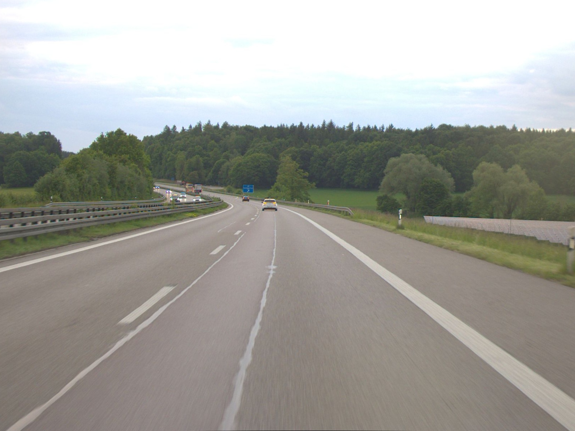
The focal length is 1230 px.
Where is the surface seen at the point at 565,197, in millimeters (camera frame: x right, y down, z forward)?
(5871, -374, 25917)

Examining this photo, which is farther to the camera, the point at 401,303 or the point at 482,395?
the point at 401,303

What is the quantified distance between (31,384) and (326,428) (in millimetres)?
2877

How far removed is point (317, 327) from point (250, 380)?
397 cm

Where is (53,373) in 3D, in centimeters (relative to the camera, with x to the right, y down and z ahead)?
(-199, 133, 1049)

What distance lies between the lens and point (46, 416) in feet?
27.8

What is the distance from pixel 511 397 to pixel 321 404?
1515mm

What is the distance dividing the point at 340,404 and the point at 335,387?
2.72 feet

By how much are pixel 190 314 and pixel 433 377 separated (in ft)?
19.4

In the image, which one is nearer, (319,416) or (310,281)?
(319,416)

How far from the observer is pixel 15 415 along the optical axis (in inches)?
335

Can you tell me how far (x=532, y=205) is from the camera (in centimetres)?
2604

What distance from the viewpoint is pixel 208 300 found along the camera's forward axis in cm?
1795

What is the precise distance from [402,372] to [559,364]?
5.32 feet

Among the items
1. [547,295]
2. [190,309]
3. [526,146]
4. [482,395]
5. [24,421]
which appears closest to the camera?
[24,421]

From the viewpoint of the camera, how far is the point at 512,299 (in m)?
18.3

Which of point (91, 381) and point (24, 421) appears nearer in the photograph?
point (24, 421)

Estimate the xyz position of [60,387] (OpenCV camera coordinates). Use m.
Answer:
(-1.79, 1.35, 9.75)

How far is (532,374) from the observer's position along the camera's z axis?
34.7 feet

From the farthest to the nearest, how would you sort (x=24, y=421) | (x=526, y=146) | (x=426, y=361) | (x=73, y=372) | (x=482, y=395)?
(x=526, y=146) → (x=426, y=361) → (x=73, y=372) → (x=482, y=395) → (x=24, y=421)

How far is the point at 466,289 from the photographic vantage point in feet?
65.7

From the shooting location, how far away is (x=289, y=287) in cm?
2054

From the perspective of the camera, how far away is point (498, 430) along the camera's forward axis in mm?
8103
